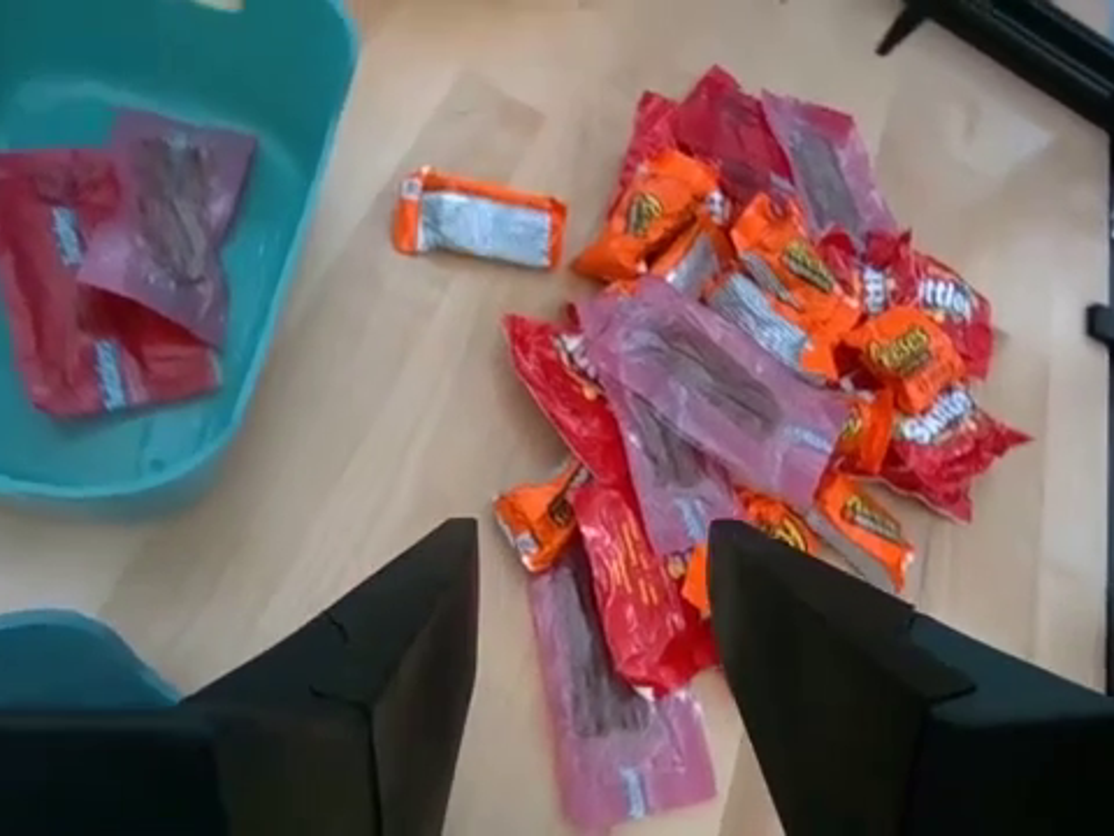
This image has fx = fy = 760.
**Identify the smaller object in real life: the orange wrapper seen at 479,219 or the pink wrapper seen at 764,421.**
the orange wrapper

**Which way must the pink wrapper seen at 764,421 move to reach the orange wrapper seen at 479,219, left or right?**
left

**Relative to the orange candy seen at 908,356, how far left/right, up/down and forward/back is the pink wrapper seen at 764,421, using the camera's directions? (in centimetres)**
left: 8.5 centimetres, down: 3.2 centimetres, back: 4.6 centimetres

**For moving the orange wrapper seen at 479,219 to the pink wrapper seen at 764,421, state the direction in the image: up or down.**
down

